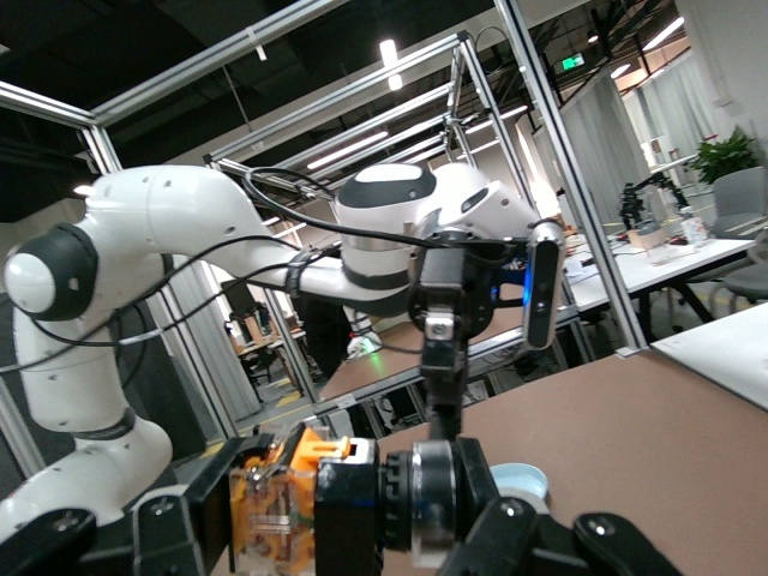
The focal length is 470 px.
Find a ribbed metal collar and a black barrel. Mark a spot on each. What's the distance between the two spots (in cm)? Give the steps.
Ribbed metal collar: pixel (430, 503), depth ~ 12.9 cm
Black barrel: pixel (348, 510), depth ~ 12.5 cm
Difference across the image ~ 2.2 cm
Depth difference = 12.9 - 12.5 = 0.4 cm
Distance = sqrt(difference across the image**2 + depth difference**2) = sqrt(2.2**2 + 0.4**2) = 2.2 cm
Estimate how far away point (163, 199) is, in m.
0.51
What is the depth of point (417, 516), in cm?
12.9
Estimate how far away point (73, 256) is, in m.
0.51
